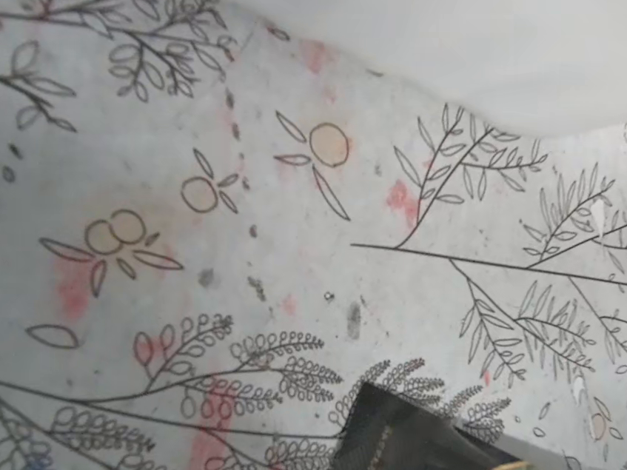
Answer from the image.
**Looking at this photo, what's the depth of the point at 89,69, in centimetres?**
8

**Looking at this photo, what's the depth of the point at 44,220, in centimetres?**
8

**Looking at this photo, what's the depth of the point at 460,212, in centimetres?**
11

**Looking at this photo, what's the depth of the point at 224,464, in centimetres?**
8

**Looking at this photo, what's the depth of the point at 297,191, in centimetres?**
10

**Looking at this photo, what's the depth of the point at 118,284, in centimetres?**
8

